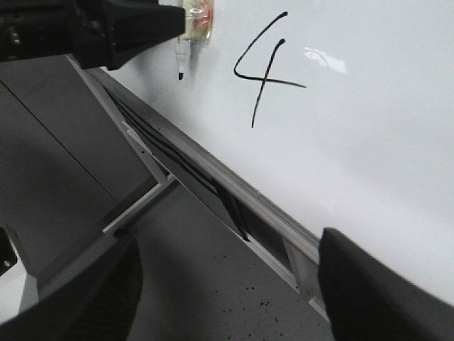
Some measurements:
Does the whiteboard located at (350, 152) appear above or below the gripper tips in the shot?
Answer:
above
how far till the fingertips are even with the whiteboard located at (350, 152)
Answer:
5.3 inches
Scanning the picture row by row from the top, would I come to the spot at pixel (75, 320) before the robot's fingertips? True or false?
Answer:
false
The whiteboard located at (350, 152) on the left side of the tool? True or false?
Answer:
false
